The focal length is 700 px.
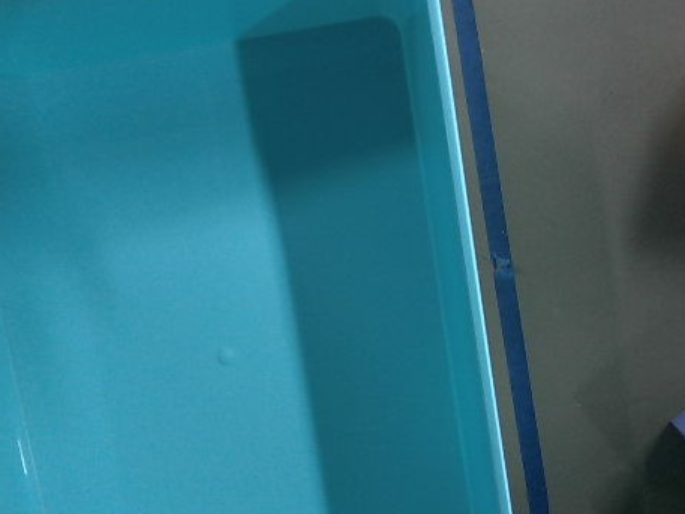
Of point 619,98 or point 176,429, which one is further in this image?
point 176,429

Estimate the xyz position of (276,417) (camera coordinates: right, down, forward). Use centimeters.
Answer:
(-3.3, 8.1, 35.3)

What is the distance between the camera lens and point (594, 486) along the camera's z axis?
34.3 centimetres

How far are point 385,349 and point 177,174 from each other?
0.439 ft

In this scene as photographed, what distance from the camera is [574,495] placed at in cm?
34.4

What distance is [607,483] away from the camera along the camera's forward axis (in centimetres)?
34.2

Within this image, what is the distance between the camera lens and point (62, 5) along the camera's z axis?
0.884 ft

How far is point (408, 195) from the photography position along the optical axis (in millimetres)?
338

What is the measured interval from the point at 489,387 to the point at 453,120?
9.2 cm

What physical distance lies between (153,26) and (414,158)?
0.13 m

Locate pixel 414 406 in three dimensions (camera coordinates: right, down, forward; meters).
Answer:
(0.036, 0.075, 0.347)

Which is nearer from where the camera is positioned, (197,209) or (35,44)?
(35,44)

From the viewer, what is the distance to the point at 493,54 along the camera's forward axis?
32.9 centimetres

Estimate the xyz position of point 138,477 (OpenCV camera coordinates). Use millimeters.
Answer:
(-105, 114, 362)

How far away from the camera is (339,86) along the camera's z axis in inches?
13.24

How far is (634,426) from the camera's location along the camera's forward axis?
338 millimetres

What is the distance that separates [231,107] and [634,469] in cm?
26.8

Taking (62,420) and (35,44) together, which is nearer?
(35,44)

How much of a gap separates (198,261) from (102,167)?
65 millimetres

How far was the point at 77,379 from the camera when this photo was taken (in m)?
0.36

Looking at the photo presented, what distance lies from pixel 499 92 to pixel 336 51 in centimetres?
8.0
